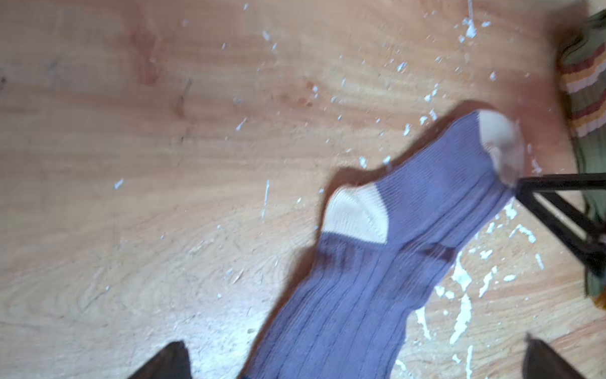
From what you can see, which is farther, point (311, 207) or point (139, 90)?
point (311, 207)

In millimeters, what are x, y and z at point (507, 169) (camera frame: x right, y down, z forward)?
(179, -16, 273)

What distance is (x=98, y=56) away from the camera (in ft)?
0.59

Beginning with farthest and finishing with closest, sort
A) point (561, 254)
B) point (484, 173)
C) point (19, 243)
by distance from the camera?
point (561, 254), point (484, 173), point (19, 243)

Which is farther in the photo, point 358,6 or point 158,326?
point 358,6

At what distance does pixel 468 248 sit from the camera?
27.6 cm

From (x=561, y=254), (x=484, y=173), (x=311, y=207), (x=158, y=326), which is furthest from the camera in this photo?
(x=561, y=254)

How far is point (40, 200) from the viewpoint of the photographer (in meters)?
0.18

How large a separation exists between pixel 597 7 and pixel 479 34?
0.21 meters

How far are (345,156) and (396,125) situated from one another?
1.89 inches

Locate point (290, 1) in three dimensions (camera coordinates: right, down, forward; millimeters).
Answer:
(-7, -110, 208)

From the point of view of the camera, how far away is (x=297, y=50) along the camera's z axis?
212 mm

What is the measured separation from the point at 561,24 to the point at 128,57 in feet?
1.28

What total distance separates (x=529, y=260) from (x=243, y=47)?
1.019ft

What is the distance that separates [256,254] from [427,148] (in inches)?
5.50

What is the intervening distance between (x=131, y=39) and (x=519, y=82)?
0.31 m

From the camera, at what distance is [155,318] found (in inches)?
7.75

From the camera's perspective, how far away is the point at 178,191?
196 millimetres

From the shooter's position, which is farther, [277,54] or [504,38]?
[504,38]

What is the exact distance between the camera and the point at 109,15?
7.03 inches

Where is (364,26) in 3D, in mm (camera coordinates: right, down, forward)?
(44, -107, 227)

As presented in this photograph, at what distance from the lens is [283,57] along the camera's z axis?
0.689ft

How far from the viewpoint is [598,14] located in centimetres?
29.4
